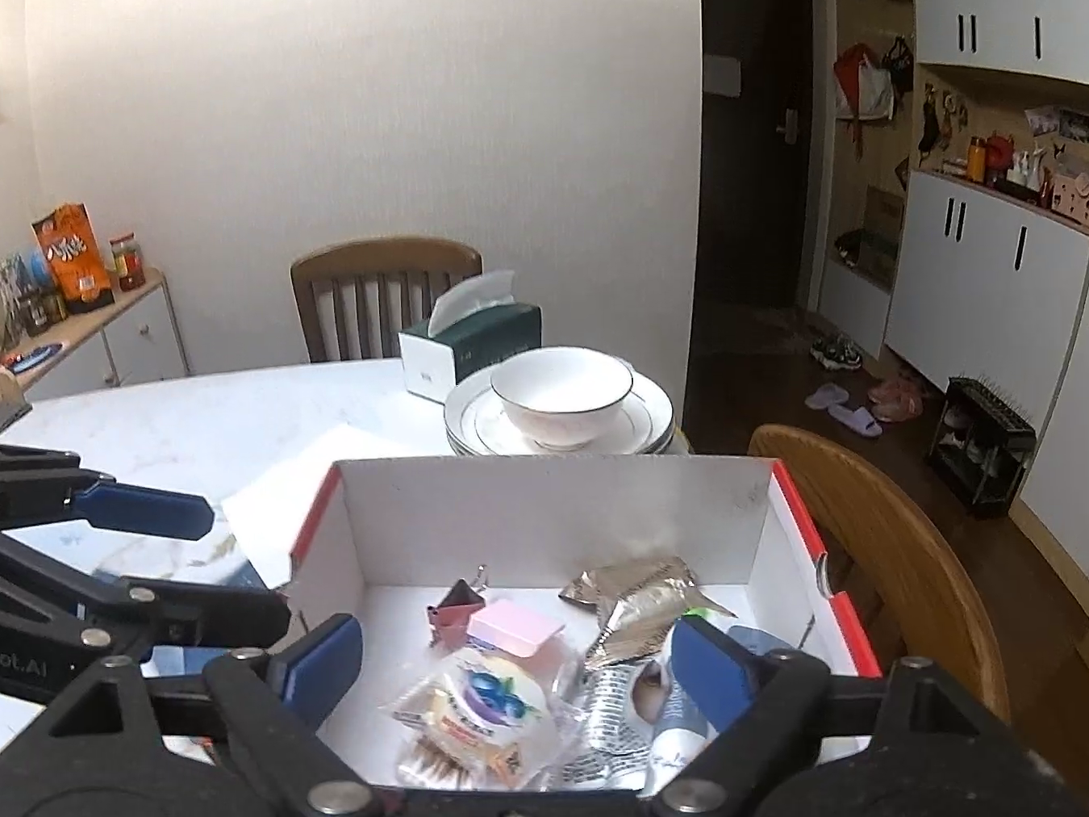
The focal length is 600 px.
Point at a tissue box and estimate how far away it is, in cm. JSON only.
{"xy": [485, 338], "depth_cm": 62.4}
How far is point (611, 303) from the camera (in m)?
1.368
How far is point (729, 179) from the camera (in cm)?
253.6
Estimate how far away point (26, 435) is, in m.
0.663
